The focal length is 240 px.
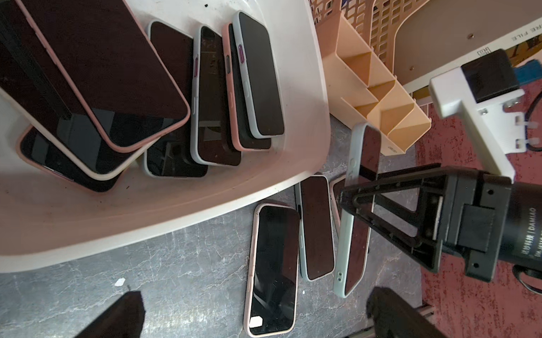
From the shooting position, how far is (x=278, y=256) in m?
0.32

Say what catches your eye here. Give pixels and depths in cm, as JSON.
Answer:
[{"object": "pale-cased phone", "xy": [357, 246], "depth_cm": 23.3}]

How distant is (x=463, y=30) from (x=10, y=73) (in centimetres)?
54.3

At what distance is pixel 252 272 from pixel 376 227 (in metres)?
0.16

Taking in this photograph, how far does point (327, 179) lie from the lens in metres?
0.42

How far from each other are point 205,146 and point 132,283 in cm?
14.2

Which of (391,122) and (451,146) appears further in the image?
(451,146)

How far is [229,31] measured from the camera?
0.29 metres

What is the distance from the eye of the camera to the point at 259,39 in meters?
0.32

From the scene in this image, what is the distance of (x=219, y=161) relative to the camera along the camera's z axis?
266 mm

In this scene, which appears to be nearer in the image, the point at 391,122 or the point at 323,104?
the point at 323,104

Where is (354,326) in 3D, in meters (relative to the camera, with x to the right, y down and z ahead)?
(0.148, 0.263, 0.439)

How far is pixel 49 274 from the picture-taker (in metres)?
0.18

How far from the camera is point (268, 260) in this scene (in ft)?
1.02

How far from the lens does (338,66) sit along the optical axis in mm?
333

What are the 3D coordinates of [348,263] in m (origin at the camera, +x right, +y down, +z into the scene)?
(0.071, 0.082, 0.228)

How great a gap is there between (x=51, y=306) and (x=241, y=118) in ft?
0.78

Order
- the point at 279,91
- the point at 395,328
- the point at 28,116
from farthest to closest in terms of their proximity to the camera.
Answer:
the point at 279,91 > the point at 28,116 > the point at 395,328
